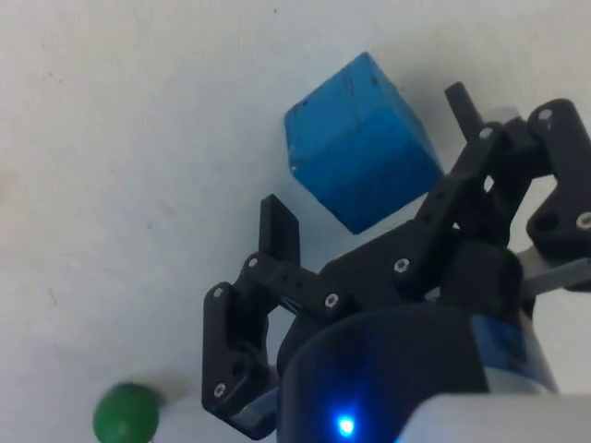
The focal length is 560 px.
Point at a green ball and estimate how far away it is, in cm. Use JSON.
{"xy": [126, 415], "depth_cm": 37.7}
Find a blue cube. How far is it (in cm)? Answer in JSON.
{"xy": [361, 139], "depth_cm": 22.7}
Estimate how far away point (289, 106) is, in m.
0.269
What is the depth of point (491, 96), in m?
0.275
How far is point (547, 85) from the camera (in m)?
0.273
